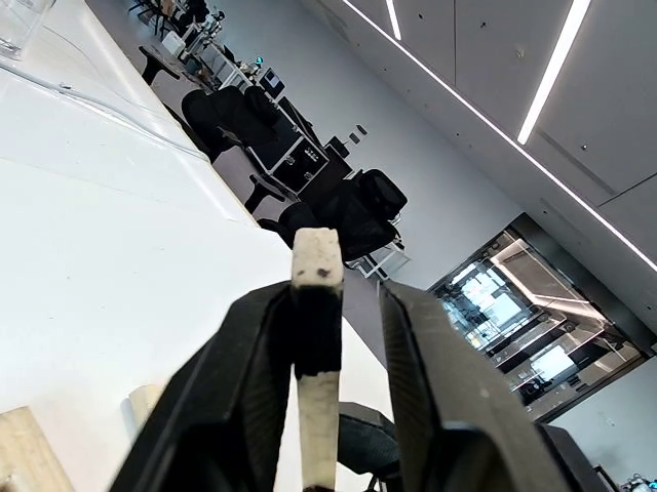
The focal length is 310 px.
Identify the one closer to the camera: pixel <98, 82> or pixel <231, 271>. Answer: pixel <231, 271>
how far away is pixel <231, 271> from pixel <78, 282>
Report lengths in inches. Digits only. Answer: 8.6
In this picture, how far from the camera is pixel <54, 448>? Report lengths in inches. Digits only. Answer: 7.1
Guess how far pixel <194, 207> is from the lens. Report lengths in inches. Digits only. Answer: 21.1
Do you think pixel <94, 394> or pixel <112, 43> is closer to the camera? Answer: pixel <94, 394>
